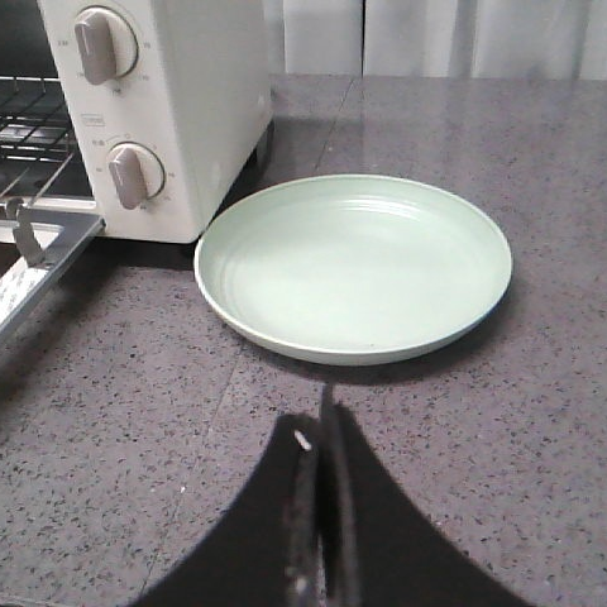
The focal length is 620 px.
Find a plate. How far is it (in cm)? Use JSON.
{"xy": [335, 268], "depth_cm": 41.5}
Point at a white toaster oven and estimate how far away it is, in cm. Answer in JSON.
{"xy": [124, 113], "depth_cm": 35.3}
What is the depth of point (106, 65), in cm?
32.9
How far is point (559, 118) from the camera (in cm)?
60.1
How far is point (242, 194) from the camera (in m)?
0.51
